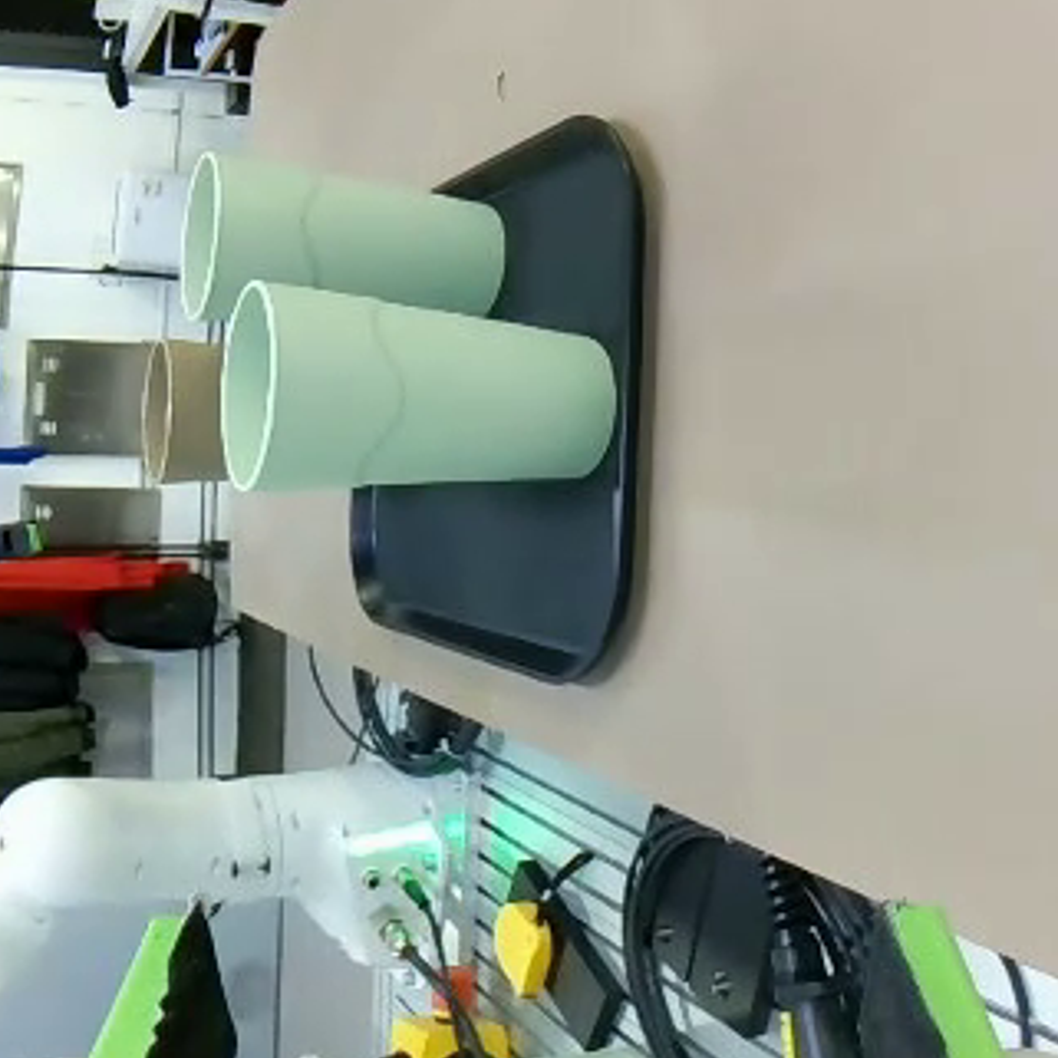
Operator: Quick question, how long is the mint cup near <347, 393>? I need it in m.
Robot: 0.172 metres
